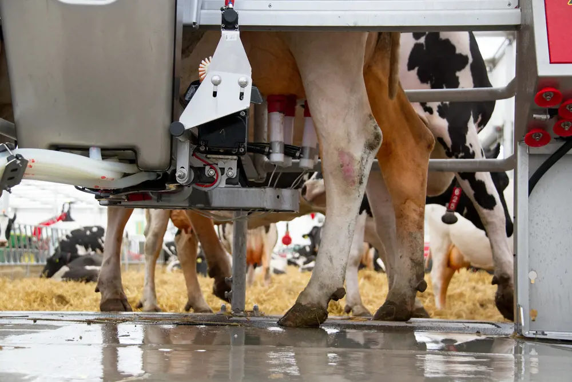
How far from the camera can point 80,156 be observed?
2.43 m

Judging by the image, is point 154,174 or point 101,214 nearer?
point 154,174

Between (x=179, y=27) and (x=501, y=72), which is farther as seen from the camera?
(x=501, y=72)

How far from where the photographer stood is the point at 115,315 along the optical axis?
3764 mm

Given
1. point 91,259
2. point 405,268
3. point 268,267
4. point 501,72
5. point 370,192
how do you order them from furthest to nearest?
1. point 501,72
2. point 268,267
3. point 91,259
4. point 370,192
5. point 405,268

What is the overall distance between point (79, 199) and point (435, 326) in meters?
18.3

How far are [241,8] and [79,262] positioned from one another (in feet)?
30.2

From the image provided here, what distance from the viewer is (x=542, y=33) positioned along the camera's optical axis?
254 centimetres

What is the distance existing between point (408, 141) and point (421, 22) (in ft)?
5.50

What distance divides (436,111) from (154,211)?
2.54 meters

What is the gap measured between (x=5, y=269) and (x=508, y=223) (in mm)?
8055

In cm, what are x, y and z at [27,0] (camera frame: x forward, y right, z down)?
(239, -80, -59)

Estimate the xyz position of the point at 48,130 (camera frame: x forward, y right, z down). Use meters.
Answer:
(2.47, -0.76, -0.19)

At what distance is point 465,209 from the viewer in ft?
22.9

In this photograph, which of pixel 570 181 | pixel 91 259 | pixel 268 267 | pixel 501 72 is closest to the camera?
pixel 570 181

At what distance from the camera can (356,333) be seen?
2.82 m

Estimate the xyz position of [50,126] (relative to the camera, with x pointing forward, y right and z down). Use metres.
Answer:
(2.47, -0.76, -0.21)

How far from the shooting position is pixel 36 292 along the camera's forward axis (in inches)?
271

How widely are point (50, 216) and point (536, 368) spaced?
22.7m

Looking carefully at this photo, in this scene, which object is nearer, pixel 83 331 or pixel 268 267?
pixel 83 331

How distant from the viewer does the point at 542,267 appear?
2865 millimetres

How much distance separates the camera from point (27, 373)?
1629mm

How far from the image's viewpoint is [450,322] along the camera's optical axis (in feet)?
12.5
